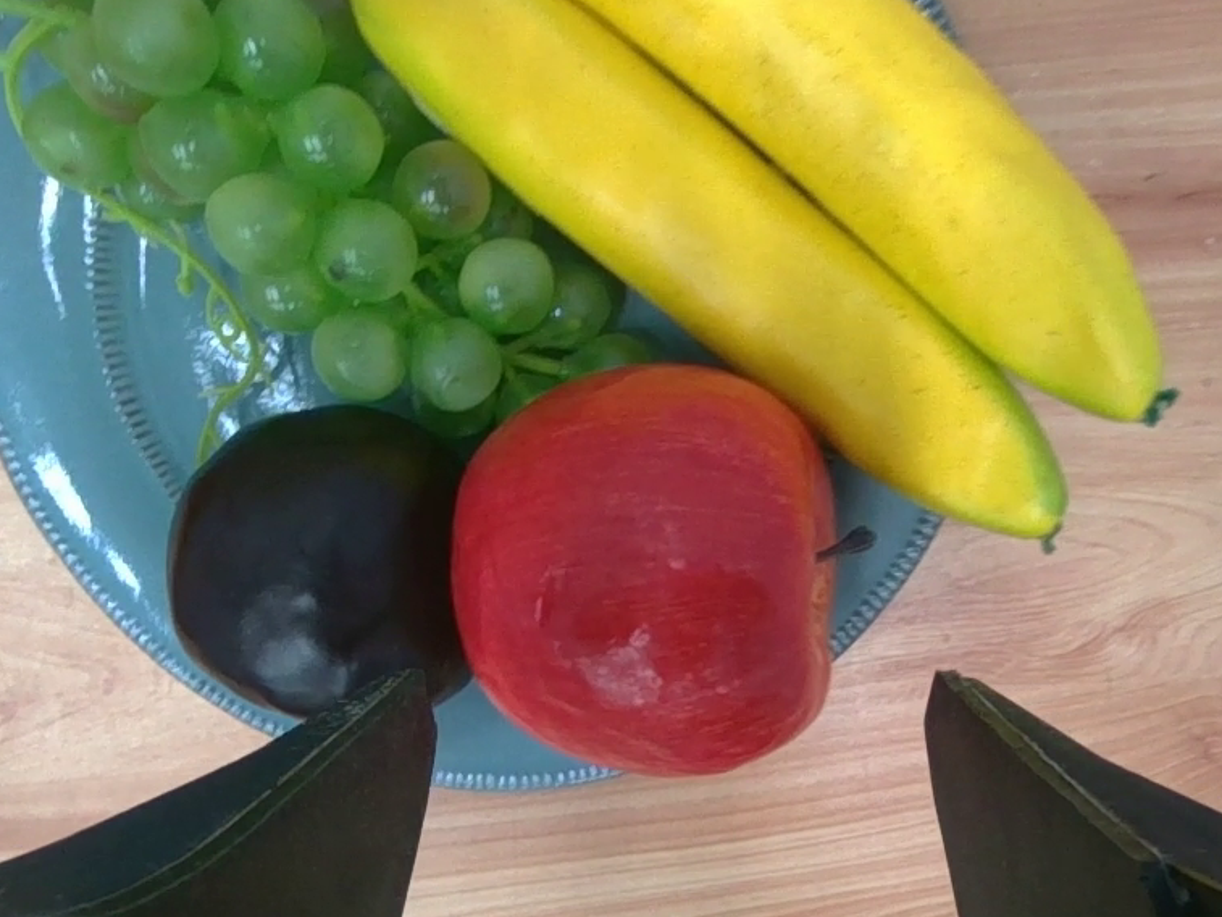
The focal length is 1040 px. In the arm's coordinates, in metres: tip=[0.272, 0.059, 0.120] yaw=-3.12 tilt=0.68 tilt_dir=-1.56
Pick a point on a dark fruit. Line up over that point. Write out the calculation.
Dark fruit: at (310, 530)
Where the gripper would land: (677, 654)
Offset right in the image: about -0.066 m
Offset up in the image: about 0.017 m
Image right, in the arm's axes = (cos(yaw), sin(yaw)) = (cos(-3.12), sin(-3.12)) = (-1.000, -0.022)
Image up, in the arm's axes = (-sin(yaw), cos(yaw)) = (0.022, -1.000)
Move = offset right * image right + offset up * image up = -0.066 * (-1.000, -0.022) + 0.017 * (0.022, -1.000) = (0.066, -0.016) m
New position = tip + move = (0.272, 0.059) + (0.066, -0.016) = (0.338, 0.043) m
Distance to move = sqrt(0.066^2 + (-0.016)^2) = 0.068 m
Lined up already (within 0.02 m)? 0.068 >= 0.02, so no
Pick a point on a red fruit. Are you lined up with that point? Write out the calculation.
Red fruit: at (648, 517)
Where the gripper would land: (677, 654)
Offset right in the image: about -0.005 m
Offset up in the image: about 0.021 m
Image right, in the arm's axes = (cos(yaw), sin(yaw)) = (cos(-3.12), sin(-3.12)) = (-1.000, -0.022)
Image up, in the arm's axes = (-sin(yaw), cos(yaw)) = (0.022, -1.000)
Move = offset right * image right + offset up * image up = -0.005 * (-1.000, -0.022) + 0.021 * (0.022, -1.000) = (0.005, -0.021) m
New position = tip + move = (0.272, 0.059) + (0.005, -0.021) = (0.277, 0.038) m
Distance to move = sqrt(0.005^2 + (-0.021)^2) = 0.022 m
Lined up (within 0.02 m)? 0.022 >= 0.02, so no
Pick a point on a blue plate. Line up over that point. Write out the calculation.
Blue plate: at (94, 355)
Where the gripper would land: (677, 654)
Offset right in the image: about -0.127 m
Offset up in the image: about 0.049 m
Image right, in the arm's axes = (cos(yaw), sin(yaw)) = (cos(-3.12), sin(-3.12)) = (-1.000, -0.022)
Image up, in the arm's axes = (-sin(yaw), cos(yaw)) = (0.022, -1.000)
Move = offset right * image right + offset up * image up = -0.127 * (-1.000, -0.022) + 0.049 * (0.022, -1.000) = (0.128, -0.046) m
New position = tip + move = (0.272, 0.059) + (0.128, -0.046) = (0.400, 0.013) m
Distance to move = sqrt(0.128^2 + (-0.046)^2) = 0.136 m
Lined up already (within 0.02 m)? 0.136 >= 0.02, so no
